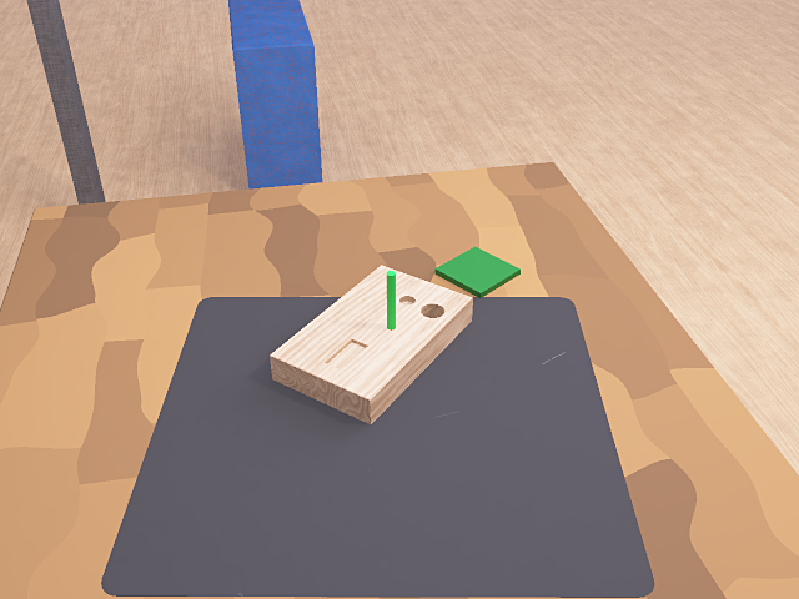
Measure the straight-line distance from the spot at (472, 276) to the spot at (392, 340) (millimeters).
about 131 millimetres
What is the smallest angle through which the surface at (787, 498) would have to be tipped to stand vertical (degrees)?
about 90 degrees
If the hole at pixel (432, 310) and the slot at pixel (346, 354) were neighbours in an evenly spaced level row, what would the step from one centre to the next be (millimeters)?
about 82 millimetres
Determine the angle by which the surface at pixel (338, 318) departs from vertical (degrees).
about 90 degrees
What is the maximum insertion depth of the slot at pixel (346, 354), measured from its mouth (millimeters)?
about 3 millimetres
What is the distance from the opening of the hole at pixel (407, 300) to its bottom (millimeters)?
about 6 millimetres
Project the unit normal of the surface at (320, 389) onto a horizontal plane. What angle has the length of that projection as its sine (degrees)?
about 90 degrees
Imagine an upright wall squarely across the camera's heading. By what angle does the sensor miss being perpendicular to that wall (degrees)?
about 55 degrees
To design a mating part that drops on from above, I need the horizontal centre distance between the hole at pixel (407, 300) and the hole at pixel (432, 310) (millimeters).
about 24 millimetres
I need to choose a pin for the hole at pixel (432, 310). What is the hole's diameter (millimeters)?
about 19 millimetres
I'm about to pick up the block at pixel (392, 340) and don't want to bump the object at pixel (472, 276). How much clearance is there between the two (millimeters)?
about 31 millimetres
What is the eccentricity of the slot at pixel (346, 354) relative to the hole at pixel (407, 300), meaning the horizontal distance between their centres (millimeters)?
about 80 millimetres
